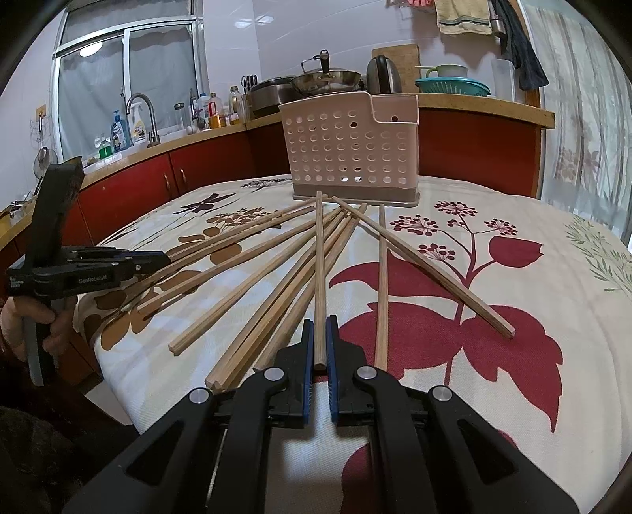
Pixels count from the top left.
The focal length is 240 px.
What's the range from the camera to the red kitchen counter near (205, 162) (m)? 0.851 m
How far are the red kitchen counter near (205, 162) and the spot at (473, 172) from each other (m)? 0.942 m
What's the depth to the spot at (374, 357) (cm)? 11.2 cm
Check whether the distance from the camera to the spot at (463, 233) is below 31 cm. yep
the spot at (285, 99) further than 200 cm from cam nope
